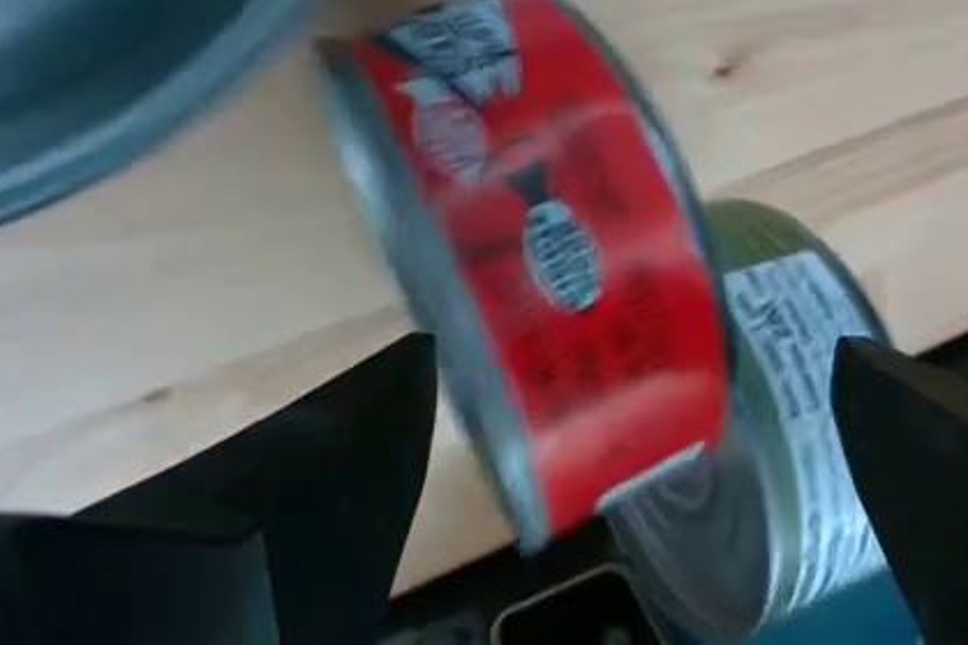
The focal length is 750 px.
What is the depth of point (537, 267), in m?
0.10
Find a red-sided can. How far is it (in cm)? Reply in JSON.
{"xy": [504, 144], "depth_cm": 9.6}
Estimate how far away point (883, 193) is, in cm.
21.3
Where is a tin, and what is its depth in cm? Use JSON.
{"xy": [747, 537], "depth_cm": 13.7}
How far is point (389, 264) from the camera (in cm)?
16.3
